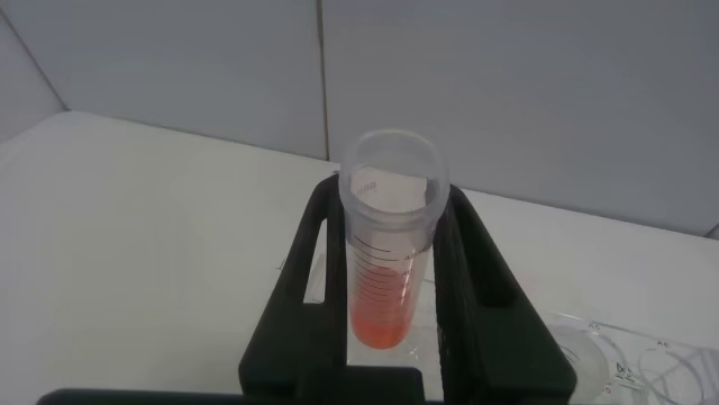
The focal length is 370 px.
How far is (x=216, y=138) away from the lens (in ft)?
1.518

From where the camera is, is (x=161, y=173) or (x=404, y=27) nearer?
(x=404, y=27)

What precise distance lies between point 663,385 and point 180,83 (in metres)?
0.525

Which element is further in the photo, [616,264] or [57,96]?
[57,96]

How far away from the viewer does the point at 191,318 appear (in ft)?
0.969

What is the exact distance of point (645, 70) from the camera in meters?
0.276

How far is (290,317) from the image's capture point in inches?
3.01

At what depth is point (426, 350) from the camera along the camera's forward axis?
0.898 feet

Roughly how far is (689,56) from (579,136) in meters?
0.089

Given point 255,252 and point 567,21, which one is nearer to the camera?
point 567,21

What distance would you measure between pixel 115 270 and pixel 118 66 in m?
0.249

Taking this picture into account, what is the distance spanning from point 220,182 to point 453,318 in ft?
1.239

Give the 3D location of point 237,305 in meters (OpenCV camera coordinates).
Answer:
(-0.100, 0.083, 0.305)

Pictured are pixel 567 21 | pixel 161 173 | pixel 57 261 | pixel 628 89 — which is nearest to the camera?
pixel 567 21

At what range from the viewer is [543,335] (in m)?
0.072

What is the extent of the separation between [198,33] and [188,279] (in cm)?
24.2

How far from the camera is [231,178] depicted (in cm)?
41.9

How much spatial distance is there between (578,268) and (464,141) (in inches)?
6.19

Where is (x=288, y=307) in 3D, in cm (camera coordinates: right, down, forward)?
(-1.5, 2.2, 7.9)

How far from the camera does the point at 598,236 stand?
35.6cm

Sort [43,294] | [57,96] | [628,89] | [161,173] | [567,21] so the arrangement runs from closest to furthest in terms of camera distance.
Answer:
[567,21] → [628,89] → [43,294] → [161,173] → [57,96]

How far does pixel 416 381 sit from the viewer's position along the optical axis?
6.1cm

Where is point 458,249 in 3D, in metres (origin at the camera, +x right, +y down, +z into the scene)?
(0.026, 0.011, 0.093)
